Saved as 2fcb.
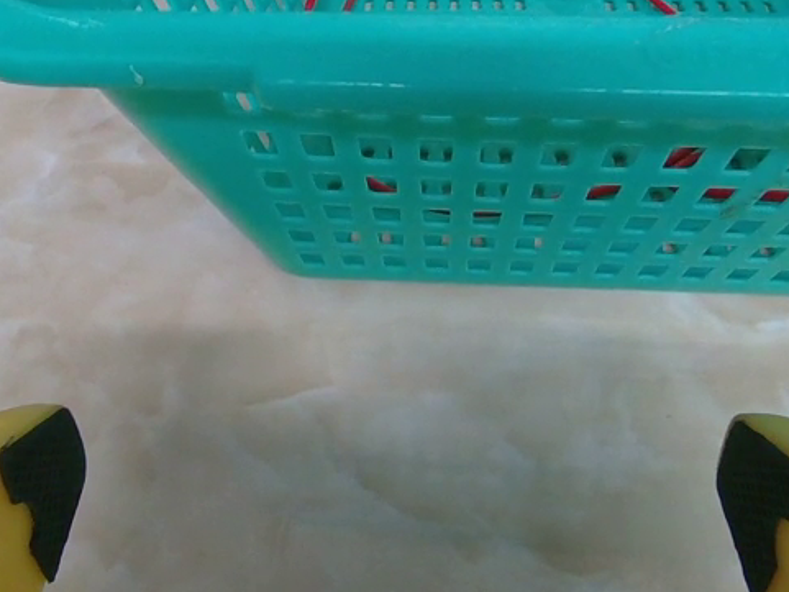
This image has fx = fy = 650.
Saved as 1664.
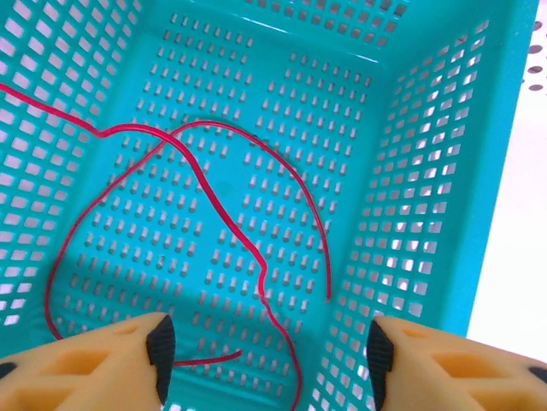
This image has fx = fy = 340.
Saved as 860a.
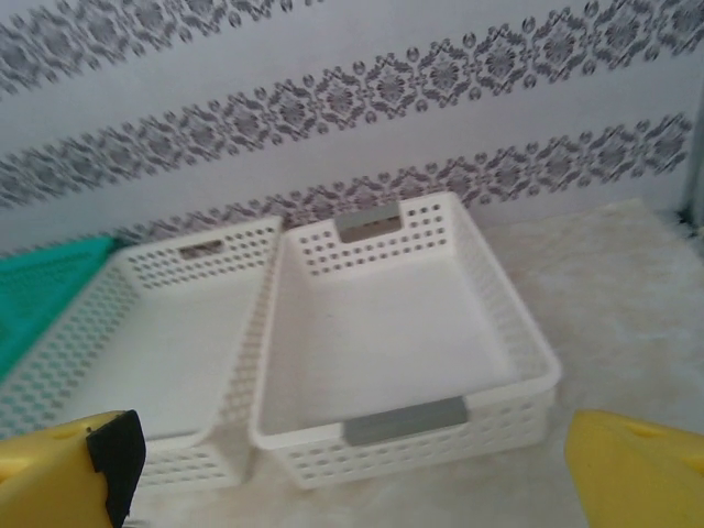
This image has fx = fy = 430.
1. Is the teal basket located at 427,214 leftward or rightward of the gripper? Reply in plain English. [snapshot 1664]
I'd say right.
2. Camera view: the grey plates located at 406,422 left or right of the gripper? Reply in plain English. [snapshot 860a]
Easy: right.
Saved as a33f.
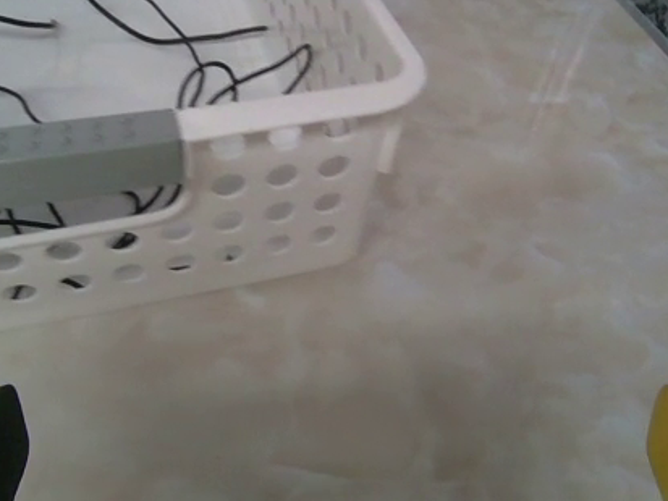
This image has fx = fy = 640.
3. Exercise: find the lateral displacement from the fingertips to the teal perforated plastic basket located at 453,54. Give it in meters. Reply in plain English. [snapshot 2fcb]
Should be 0.006 metres right.
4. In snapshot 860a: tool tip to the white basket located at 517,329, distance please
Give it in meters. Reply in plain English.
About 0.274 metres.
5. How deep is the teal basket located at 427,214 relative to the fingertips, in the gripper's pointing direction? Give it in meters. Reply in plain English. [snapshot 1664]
About 0.089 metres, forward only.
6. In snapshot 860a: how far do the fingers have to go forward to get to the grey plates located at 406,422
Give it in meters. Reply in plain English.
The grey plates located at 406,422 is 0.131 metres ahead.
